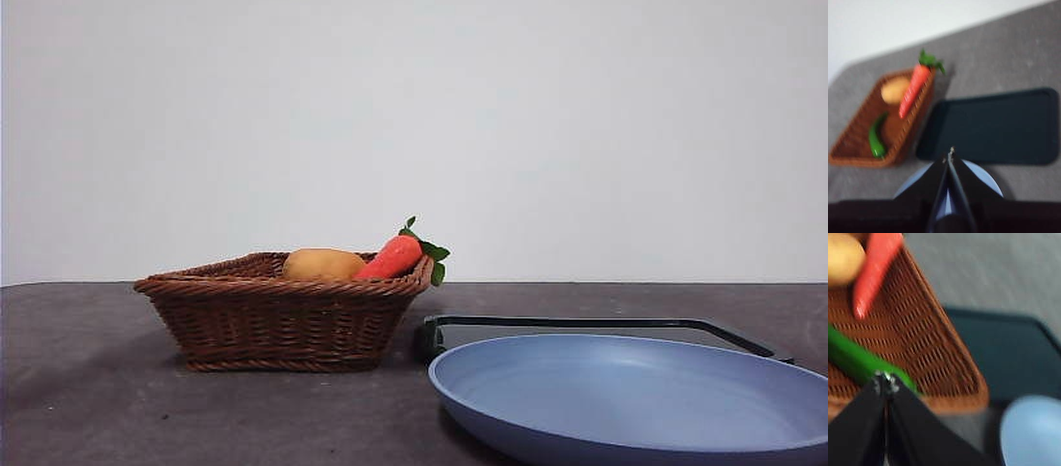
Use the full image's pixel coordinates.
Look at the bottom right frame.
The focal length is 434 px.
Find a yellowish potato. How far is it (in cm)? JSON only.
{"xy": [832, 257], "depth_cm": 47.2}
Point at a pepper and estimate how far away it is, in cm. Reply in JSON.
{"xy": [845, 344], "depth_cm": 41.2}
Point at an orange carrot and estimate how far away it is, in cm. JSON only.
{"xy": [877, 265], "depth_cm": 51.6}
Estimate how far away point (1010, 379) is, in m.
0.550
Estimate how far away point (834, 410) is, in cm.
32.2
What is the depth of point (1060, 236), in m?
1.106
